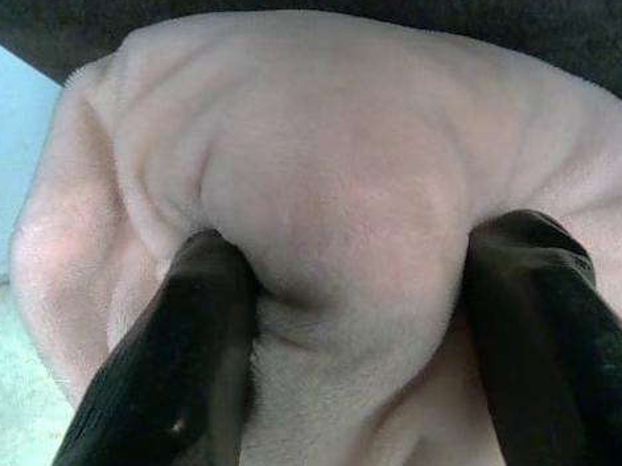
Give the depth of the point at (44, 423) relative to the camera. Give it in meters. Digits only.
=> 0.379
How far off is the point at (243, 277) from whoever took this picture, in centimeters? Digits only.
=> 7.1
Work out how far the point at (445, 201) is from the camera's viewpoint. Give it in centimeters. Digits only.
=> 7.9
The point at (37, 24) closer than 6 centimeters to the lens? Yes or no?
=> no
